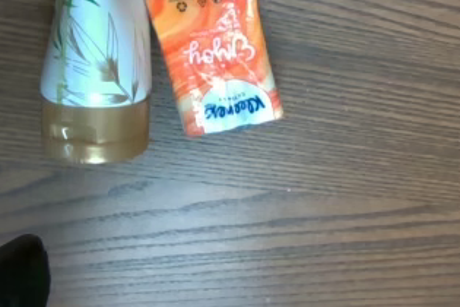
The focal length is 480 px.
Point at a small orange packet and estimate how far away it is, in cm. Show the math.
Position in the image: (202, 6)
Edge pixels: (167, 61), (264, 41)
Apparent size = √((264 - 167)² + (61 - 41)²) = 99 px
Actual size ≈ 4.6 cm
Distance = focal length × actual size / apparent size = 480 × 4.6 / 99 = 22.3 cm
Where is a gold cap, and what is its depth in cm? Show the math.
Position in the image: (91, 135)
Edge pixels: (42, 132), (148, 130)
Apparent size = √((148 - 42)² + (132 - 130)²) = 106 px
Actual size ≈ 4.5 cm
Distance = focal length × actual size / apparent size = 480 × 4.5 / 106 = 20.4 cm
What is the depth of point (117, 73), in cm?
19.7
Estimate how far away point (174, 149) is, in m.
0.267
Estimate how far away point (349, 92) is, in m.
0.271
